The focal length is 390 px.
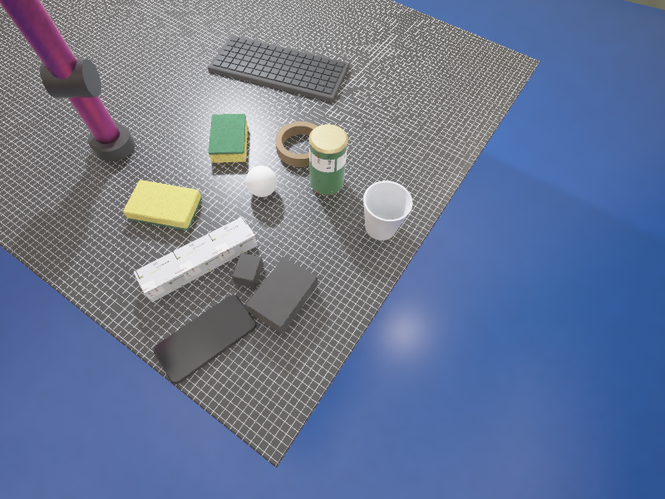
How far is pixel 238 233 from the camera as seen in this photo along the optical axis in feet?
2.160

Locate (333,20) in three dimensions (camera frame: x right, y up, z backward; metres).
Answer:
(0.003, 0.596, -1.016)

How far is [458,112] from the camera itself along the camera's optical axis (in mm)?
871

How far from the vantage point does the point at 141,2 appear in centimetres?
102.1

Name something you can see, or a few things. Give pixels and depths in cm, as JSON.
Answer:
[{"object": "cup", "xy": [386, 207], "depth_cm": 71.2}, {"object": "box", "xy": [195, 259], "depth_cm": 63.2}, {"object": "ball", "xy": [261, 181], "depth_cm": 69.5}]

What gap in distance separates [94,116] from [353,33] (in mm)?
645

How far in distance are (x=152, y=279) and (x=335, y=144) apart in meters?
0.364

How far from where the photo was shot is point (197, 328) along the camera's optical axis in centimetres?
60.7

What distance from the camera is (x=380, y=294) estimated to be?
655 mm

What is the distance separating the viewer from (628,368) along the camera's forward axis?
1.475 m

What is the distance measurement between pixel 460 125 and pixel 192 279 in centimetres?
63.7

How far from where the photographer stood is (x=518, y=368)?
1.458 metres

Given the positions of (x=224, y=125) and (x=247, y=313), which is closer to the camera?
(x=247, y=313)

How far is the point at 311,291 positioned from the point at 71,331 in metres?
1.271

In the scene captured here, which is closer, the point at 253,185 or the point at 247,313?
the point at 247,313

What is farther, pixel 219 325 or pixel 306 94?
pixel 306 94

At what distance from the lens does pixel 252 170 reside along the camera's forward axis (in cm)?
70.3

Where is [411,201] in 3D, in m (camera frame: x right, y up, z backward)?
(0.130, 0.079, -0.647)
